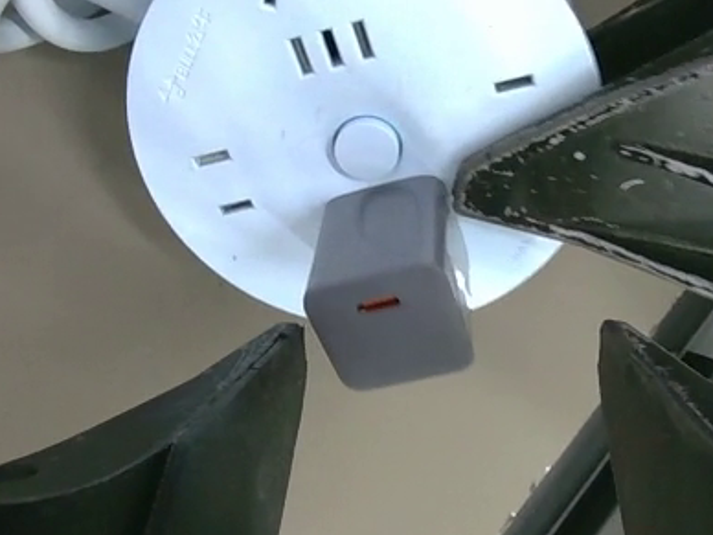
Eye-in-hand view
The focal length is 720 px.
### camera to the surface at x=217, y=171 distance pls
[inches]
6.2

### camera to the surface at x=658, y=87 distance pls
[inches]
5.0

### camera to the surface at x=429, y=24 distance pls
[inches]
5.3

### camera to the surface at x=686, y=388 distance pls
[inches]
3.9

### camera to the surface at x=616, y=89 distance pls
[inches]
5.2

